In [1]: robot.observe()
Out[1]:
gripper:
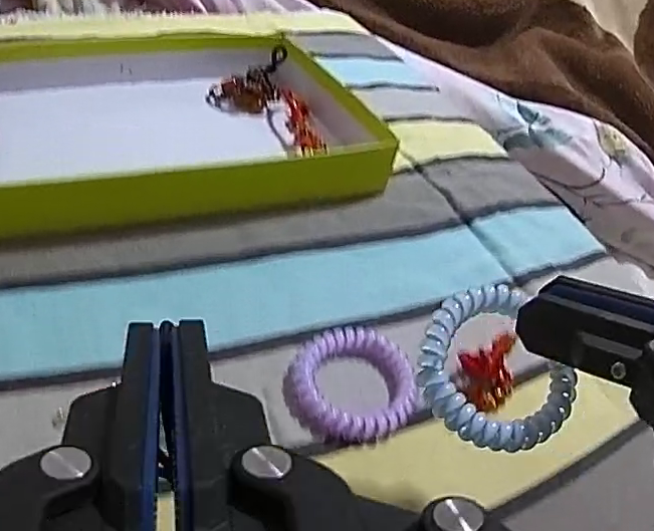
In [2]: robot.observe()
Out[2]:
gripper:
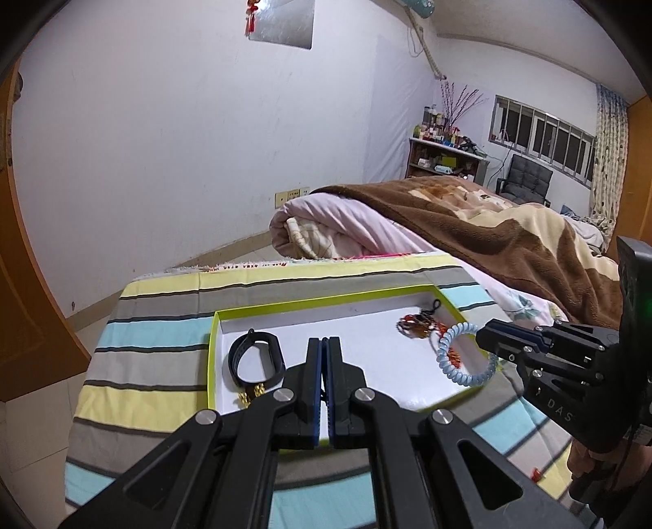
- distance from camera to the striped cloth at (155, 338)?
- approximately 0.245 m
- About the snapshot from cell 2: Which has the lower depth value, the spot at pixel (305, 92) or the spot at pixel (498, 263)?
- the spot at pixel (498, 263)
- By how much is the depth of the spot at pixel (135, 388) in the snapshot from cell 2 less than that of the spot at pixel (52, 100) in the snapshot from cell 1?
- 0.162 m
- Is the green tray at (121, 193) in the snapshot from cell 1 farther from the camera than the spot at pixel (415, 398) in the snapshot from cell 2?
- yes
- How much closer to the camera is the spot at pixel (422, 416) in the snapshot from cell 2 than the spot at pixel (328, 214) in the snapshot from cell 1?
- 0.262 m
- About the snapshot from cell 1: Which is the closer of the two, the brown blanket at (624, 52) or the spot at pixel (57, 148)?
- the spot at pixel (57, 148)
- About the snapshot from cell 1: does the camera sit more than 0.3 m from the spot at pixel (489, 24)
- yes
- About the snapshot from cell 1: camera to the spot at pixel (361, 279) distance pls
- approximately 0.300 m
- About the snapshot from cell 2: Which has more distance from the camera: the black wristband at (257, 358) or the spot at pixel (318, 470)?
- the black wristband at (257, 358)
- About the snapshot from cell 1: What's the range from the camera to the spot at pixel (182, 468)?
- approximately 0.084 m
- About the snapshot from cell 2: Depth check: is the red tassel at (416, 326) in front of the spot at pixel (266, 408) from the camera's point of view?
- no
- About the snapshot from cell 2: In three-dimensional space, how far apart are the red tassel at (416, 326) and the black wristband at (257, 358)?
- approximately 0.186 m
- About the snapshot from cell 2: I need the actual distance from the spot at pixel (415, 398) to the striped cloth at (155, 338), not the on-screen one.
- approximately 0.295 m
